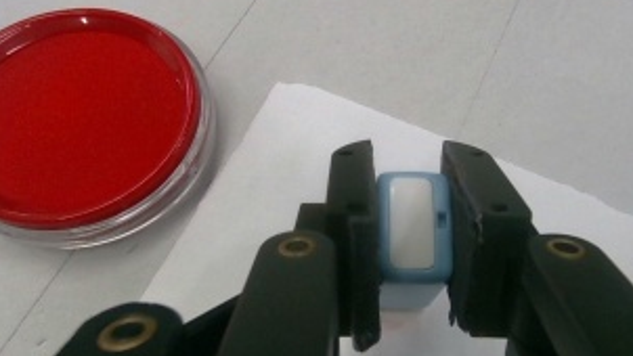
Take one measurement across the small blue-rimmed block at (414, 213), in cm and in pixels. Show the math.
Physical size ≈ 2.5 cm
Edges: (413, 172), (416, 280)
Size in pixels = sqrt((416 - 413)^2 + (280 - 172)^2) = 108 px
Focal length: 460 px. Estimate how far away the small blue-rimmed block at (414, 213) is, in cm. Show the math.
Depth = focal length * physical size / size in pixels = 460 * 2.5 / 108 = 10.6 cm
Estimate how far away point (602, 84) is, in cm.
16.9
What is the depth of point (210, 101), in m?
0.146
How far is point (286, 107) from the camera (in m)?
0.156
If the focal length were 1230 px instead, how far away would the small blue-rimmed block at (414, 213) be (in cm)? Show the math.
Depth = focal length * physical size / size in pixels = 1230 * 2.5 / 108 = 28.5 cm
